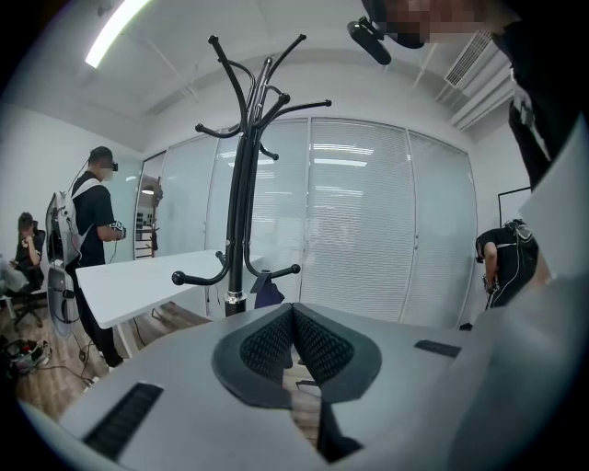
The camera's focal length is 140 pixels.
- Could you estimate how far the point at <421, 246> is from the camera? Reply in plain English.
- 102.1 cm from the camera.
- Checking: how far is the rack at <241, 184> from my camera right now? Reply in plain English.
- About 26.2 cm from the camera.
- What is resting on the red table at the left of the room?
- The table at the left is white rather than red, and its top appears to be largely bare.
- The point at <203, 154> is how far from the camera? Reply in plain English.
- I'd say 134.8 cm.
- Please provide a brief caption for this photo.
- Fisheye view of an indoor workspace
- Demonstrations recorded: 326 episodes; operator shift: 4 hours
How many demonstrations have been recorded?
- A total of 326 episodes have been recorded.
- Can you tell how far the point at <181, 290> is from the camera? Reply in plain English.
- Its depth is about 38.3 cm.
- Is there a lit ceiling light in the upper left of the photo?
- Yes, a bright elongated light is visible on the ceiling in the upper left.
